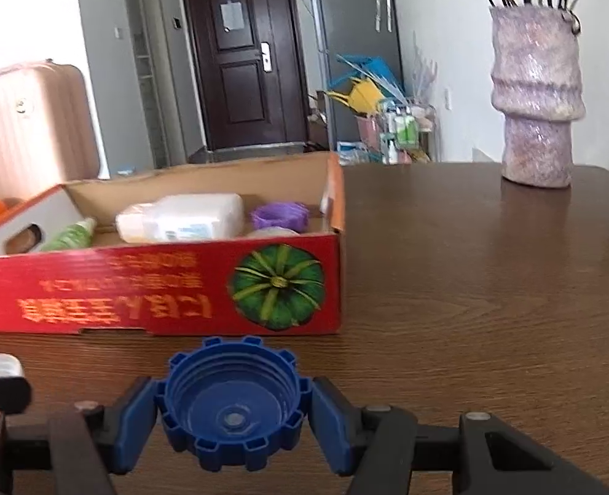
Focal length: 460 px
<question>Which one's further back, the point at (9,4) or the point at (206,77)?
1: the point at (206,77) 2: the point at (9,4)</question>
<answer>1</answer>
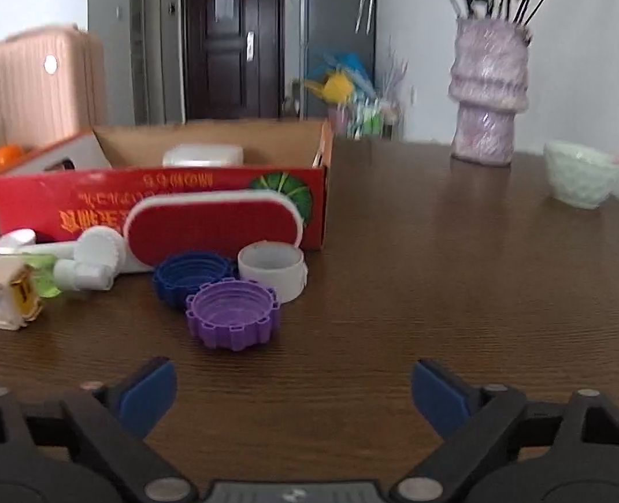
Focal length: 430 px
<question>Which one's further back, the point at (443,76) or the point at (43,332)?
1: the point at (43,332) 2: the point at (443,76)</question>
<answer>2</answer>
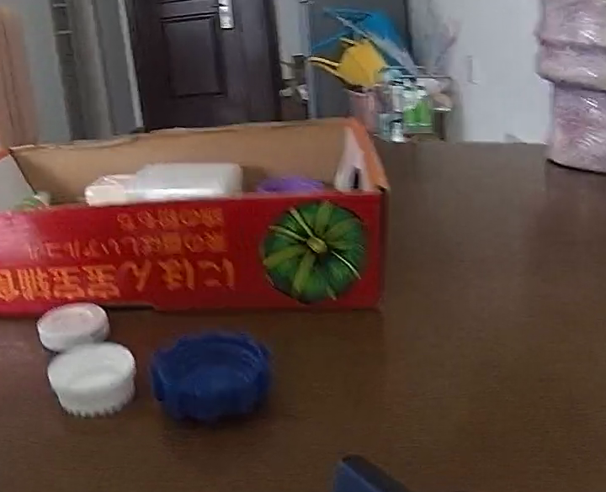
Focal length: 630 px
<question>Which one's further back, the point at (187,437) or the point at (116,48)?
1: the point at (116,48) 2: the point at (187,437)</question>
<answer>1</answer>
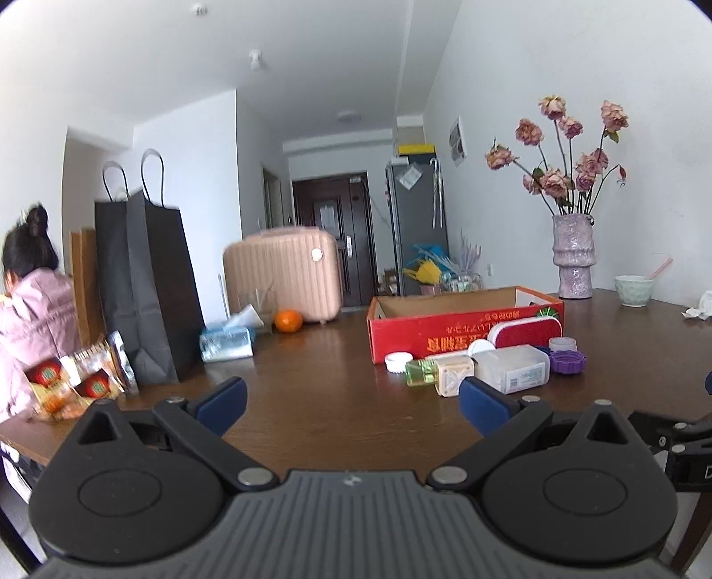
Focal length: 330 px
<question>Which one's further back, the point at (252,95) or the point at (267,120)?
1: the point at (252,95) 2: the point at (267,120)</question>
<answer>2</answer>
